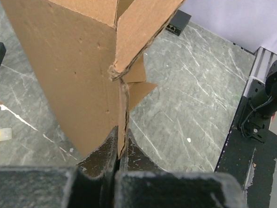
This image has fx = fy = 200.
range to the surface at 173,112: 47.3 cm
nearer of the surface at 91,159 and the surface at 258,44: the surface at 91,159
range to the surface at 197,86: 53.8 cm
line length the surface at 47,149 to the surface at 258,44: 74.0 cm
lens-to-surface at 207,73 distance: 57.6 cm
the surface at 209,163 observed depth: 42.0 cm
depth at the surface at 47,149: 36.2 cm
